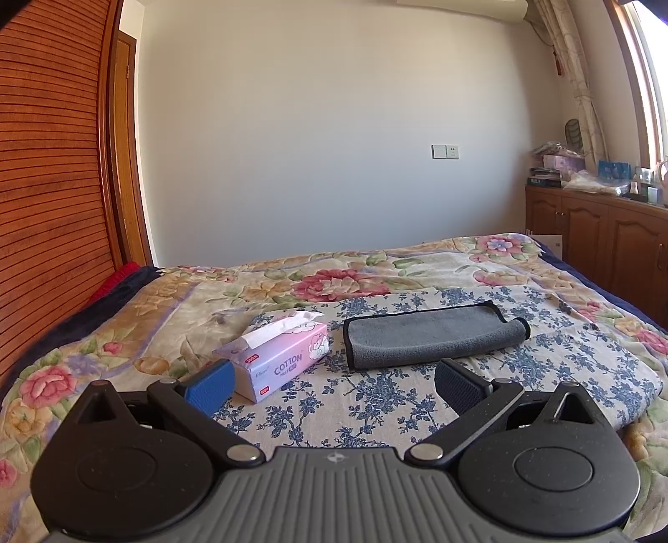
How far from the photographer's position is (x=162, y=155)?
1.536 meters

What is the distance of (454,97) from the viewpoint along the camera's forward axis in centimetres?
146.7

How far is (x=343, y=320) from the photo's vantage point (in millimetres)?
589

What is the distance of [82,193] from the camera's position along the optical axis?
62.1 centimetres

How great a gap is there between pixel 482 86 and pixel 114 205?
1959mm

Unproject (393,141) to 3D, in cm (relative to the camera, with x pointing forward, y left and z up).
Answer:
(156.5, -30.6, 81.6)

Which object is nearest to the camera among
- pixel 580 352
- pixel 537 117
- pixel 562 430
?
pixel 562 430

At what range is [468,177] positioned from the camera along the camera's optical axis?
1.629 metres

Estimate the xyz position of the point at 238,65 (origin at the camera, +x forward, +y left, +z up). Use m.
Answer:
(1.378, 0.571, 1.284)

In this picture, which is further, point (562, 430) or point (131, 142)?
point (131, 142)

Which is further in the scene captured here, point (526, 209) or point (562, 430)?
point (526, 209)

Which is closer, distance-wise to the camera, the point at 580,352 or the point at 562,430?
the point at 562,430

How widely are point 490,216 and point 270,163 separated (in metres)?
1.336

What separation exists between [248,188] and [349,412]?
156.8 centimetres

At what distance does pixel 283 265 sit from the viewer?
101.7 cm

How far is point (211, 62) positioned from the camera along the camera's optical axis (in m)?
1.355

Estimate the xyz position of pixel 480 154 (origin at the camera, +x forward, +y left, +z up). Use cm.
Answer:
(158.0, -84.3, 79.8)

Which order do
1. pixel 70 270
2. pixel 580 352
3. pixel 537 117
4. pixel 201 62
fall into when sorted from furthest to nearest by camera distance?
pixel 537 117 > pixel 201 62 > pixel 70 270 > pixel 580 352

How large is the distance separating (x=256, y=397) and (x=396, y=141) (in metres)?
1.595

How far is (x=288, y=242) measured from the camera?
1750mm

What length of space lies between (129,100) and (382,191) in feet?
5.520

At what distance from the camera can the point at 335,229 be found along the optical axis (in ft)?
5.682

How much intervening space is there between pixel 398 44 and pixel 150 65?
1.541 metres
